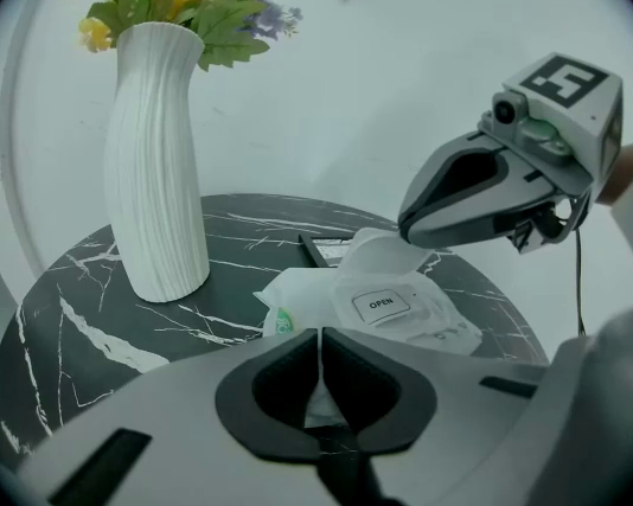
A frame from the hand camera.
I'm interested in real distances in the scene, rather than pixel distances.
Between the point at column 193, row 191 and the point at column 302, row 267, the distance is 158 mm.
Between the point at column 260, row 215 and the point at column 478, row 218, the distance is 380 mm.
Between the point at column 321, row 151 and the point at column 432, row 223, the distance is 668 mm.
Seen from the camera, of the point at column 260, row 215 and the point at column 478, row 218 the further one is the point at column 260, row 215.
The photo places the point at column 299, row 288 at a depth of 143 mm.
